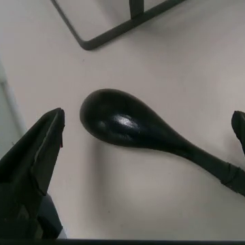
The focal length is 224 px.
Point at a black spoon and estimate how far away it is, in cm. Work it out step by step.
Pixel: (162, 139)
Opposite edges: (82, 103), (244, 171)
Apparent size = √((244 - 82)² + (171 - 103)²) = 176 px
Actual size ≈ 13.8 cm
Depth = focal length × actual size / apparent size = 224 × 13.8 / 176 = 17.6 cm
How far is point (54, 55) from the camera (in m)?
0.192
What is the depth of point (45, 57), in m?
0.191
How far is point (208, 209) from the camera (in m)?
0.178
